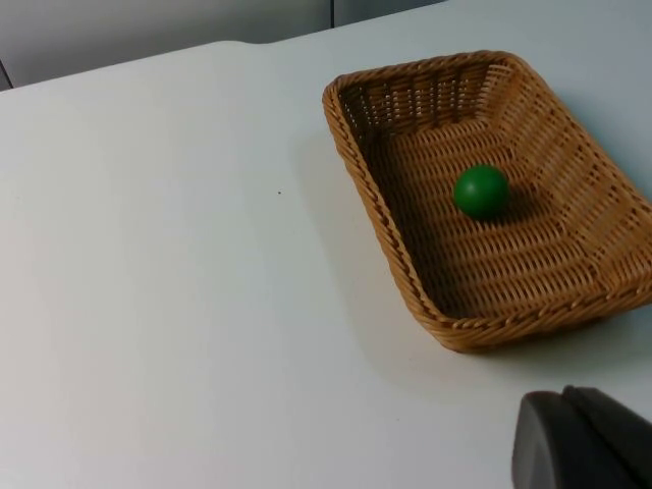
1. A vertical line starts at the photo's centre and slides sideways. To reach a side edge without ever crossing the green ball, which way should it slide, left or right?
(A) right
(B) left
(B)
2. A person stands in front of the camera, facing it. Which of their hands, right or left, is nearer to the green ball?
(A) right
(B) left
(B)
3. Which way, left or right, should the robot turn its wrist to bring the brown woven wicker basket at 564,262 to the middle of the picture?
(A) left
(B) right
(B)
